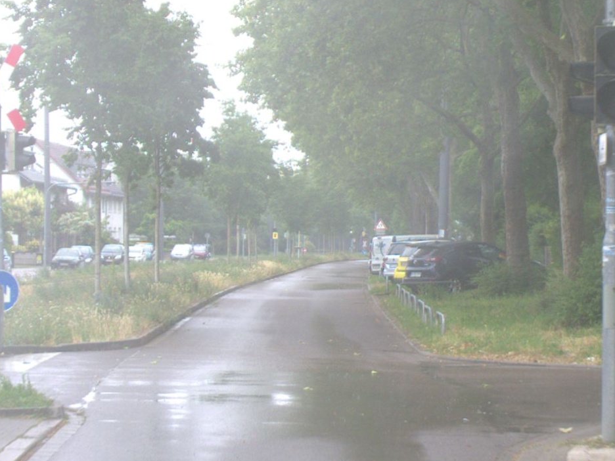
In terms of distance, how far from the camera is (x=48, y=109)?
104ft

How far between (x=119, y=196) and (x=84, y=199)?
6.43 meters

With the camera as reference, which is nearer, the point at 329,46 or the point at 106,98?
the point at 106,98

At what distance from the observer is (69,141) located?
104 ft

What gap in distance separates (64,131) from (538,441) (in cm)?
1549

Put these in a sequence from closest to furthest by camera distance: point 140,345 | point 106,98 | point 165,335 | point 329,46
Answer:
point 140,345, point 165,335, point 106,98, point 329,46

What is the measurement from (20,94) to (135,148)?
6.25 metres

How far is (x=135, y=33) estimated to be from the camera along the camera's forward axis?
37565 millimetres

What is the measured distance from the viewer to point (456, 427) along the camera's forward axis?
61.1ft

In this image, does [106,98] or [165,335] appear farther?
[106,98]

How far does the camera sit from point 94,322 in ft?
105

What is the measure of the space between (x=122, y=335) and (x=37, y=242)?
182cm

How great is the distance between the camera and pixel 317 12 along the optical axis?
57.1 m

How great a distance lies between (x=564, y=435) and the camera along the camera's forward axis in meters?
18.0

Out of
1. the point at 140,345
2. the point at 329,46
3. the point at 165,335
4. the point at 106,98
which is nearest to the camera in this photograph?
the point at 140,345

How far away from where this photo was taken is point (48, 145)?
31850 millimetres

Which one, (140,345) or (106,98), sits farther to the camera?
(106,98)

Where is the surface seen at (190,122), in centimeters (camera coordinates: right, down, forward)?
(-229, -210, 4413)

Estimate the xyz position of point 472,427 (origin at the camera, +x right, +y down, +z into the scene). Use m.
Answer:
(1.37, 1.62, 18.69)

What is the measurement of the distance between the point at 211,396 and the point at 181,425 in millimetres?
587

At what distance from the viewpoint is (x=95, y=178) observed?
31.9 m

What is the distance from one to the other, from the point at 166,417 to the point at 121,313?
297cm

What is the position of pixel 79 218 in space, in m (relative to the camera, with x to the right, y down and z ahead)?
(-3.24, -0.17, 31.89)
